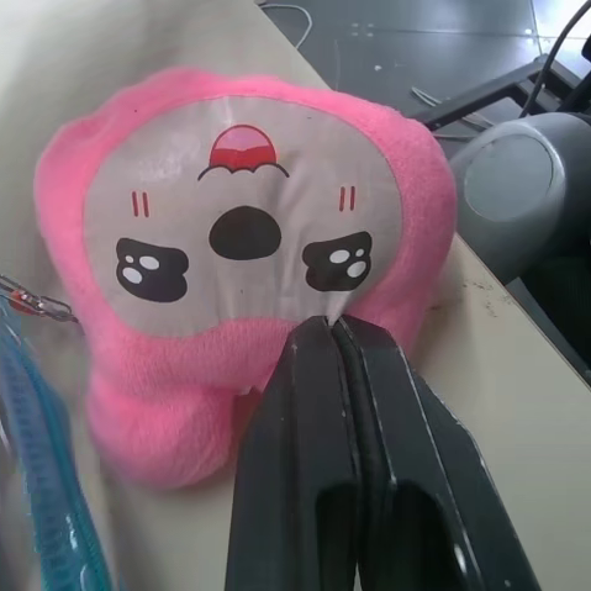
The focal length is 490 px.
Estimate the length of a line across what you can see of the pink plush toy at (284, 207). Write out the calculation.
Physical size ≈ 9.0 cm
Edges: (85, 333), (418, 124)
Size in pixels = sqrt((418 - 85)^2 + (333 - 124)^2) = 393 px
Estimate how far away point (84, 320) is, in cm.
10.7
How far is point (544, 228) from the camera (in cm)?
29.9
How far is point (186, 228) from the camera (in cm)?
9.8
